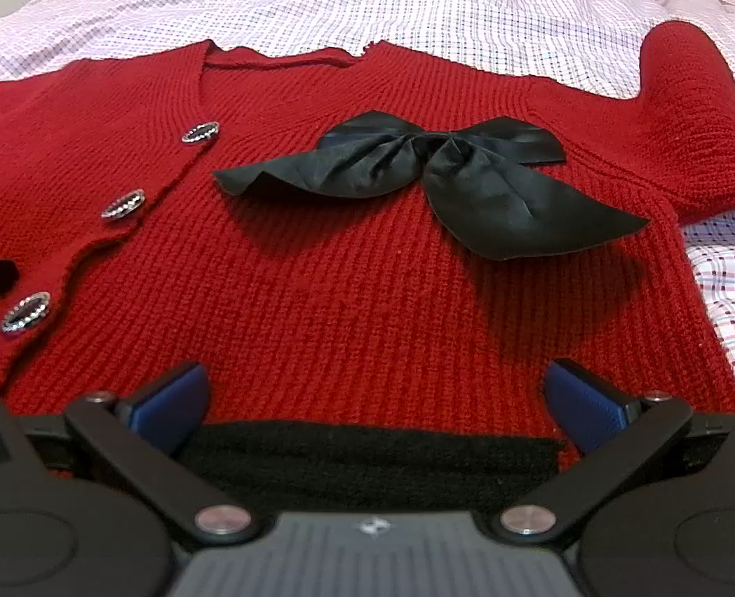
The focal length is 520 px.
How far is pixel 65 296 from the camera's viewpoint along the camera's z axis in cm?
15.1

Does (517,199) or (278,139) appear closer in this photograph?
(517,199)

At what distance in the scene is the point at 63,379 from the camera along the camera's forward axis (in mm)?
126

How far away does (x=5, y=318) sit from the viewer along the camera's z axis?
13.9cm

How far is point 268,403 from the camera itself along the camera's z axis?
0.413ft

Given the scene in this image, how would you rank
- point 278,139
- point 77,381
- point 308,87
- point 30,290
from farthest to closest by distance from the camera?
point 308,87
point 278,139
point 30,290
point 77,381

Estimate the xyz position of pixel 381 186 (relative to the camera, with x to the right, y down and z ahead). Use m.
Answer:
(0.005, -0.040, 0.184)

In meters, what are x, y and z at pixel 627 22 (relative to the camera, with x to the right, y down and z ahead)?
(0.286, -0.296, 0.461)

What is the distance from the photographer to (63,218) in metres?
0.190

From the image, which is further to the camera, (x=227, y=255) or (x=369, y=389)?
(x=227, y=255)

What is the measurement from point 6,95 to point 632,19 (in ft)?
2.062

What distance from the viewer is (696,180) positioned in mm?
174

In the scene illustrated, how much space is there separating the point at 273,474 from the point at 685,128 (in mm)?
206

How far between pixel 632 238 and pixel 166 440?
0.483 ft

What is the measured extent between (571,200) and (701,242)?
0.069 metres

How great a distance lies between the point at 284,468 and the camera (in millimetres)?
100

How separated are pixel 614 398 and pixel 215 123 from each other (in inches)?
8.67

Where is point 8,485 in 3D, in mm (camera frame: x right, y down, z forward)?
(-49, 27, 56)

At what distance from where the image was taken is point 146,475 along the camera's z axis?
6.7cm

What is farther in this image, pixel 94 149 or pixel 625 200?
pixel 94 149

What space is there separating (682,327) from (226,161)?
18.5 cm

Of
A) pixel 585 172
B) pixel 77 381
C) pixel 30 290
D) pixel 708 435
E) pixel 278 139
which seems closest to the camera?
pixel 708 435

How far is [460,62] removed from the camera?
35.0cm
